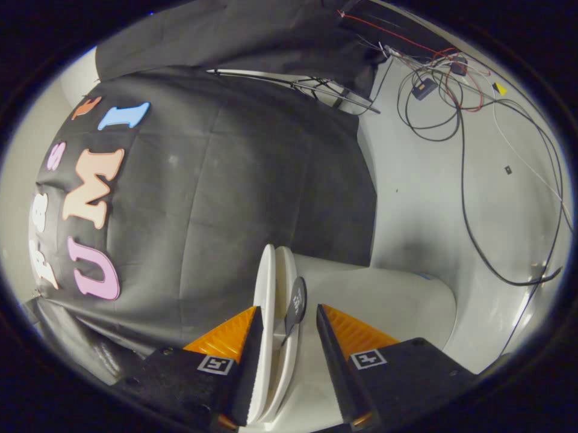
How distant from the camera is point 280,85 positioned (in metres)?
0.640

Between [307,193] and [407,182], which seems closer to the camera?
[407,182]

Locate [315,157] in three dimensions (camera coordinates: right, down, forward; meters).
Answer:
(0.085, -0.220, 0.602)

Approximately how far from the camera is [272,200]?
0.585 meters

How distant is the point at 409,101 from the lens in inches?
15.76

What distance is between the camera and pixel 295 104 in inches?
24.55

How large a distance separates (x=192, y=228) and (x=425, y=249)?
63.6cm

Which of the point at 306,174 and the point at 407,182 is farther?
the point at 306,174

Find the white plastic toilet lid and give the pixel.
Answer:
[265,313]

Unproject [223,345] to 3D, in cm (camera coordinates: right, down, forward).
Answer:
(-3.7, 8.1, 7.8)

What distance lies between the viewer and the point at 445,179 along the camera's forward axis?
300mm

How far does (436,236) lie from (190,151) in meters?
0.740

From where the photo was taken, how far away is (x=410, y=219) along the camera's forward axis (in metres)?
0.402

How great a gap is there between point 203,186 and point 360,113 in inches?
29.24

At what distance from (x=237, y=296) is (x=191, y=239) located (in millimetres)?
263

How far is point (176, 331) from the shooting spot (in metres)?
0.533

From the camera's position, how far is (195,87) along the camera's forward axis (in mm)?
546
